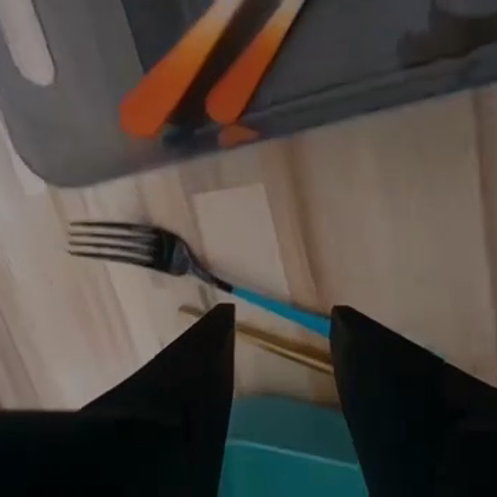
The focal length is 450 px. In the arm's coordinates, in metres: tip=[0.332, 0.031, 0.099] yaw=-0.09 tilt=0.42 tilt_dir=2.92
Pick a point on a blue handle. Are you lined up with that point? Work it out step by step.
Blue handle: pixel (316, 322)
Where the gripper would land: (369, 229)
Gap right in the picture: about -0.023 m
Gap up in the picture: about -0.052 m
Picture right, in the arm's axes = (cos(yaw), sin(yaw)) = (cos(-0.09), sin(-0.09)) = (0.996, -0.090)
Picture up, in the arm's axes = (-sin(yaw), cos(yaw)) = (0.090, 0.996)
Move = gap right * picture right + gap up * picture up = -0.023 * (0.996, -0.090) + (-0.052) * (0.090, 0.996) = (-0.028, -0.050) m
New position = tip + move = (0.332, 0.031) + (-0.028, -0.050) = (0.304, -0.019) m
Length of the move = sqrt((-0.028)^2 + (-0.050)^2) = 0.057 m
Lined up (within 0.02 m)? 0.057 >= 0.02, so no
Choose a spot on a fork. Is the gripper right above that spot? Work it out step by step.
Fork: pixel (144, 246)
Where the gripper would land: (369, 229)
Gap right in the picture: about -0.125 m
Gap up in the picture: about -0.020 m
Picture right, in the arm's axes = (cos(yaw), sin(yaw)) = (cos(-0.09), sin(-0.09)) = (0.996, -0.090)
Picture up, in the arm's axes = (-sin(yaw), cos(yaw)) = (0.090, 0.996)
Move = gap right * picture right + gap up * picture up = -0.125 * (0.996, -0.090) + (-0.020) * (0.090, 0.996) = (-0.126, -0.009) m
New position = tip + move = (0.332, 0.031) + (-0.126, -0.009) = (0.206, 0.022) m
Length of the move = sqrt((-0.126)^2 + (-0.009)^2) = 0.126 m
Lined up (within 0.02 m)? 0.126 >= 0.02, so no
